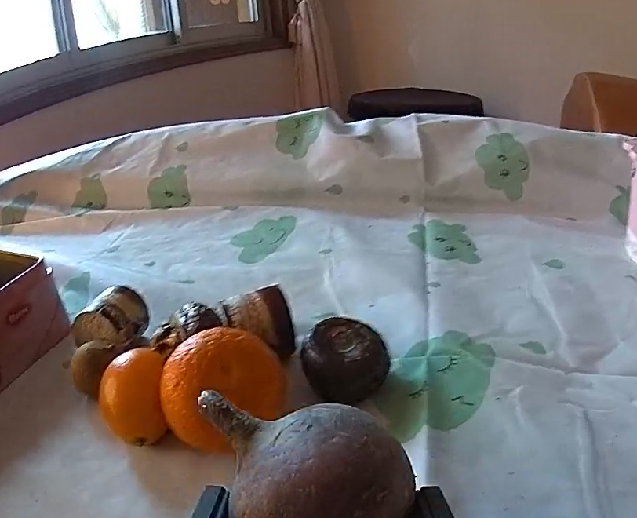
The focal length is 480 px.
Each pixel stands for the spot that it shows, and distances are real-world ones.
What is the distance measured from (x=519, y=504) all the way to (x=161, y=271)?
0.261 metres

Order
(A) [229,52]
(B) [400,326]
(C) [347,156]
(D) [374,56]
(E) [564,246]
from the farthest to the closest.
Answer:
(D) [374,56], (A) [229,52], (C) [347,156], (E) [564,246], (B) [400,326]

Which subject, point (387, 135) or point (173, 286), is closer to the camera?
point (173, 286)

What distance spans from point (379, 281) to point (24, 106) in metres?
1.354

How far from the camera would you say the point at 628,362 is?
7.73 inches

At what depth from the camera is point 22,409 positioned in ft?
0.654

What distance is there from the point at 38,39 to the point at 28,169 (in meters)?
1.156

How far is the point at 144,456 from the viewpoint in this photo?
6.64 inches

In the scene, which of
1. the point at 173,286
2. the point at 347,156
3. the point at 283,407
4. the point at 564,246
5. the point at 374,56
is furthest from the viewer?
the point at 374,56

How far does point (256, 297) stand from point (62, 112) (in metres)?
1.408

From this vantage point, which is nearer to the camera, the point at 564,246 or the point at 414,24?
the point at 564,246

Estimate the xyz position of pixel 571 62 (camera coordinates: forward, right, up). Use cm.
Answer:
(194.9, 117.1, 100.9)

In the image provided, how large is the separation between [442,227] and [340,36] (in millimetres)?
2419

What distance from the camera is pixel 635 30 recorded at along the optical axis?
1.715m

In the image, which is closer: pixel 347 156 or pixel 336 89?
pixel 347 156

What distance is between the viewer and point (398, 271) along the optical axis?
0.275m

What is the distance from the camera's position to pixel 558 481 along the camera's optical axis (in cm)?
14.2

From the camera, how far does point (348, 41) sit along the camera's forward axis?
242.8cm

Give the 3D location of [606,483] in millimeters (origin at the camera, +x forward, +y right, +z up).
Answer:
(138, 106, -75)

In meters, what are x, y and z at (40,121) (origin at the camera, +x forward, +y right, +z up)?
(1.232, -0.810, 0.457)

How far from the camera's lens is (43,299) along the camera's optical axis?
239 millimetres

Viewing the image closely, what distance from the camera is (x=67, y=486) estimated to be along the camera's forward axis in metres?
0.155

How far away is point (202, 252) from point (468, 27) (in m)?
2.284
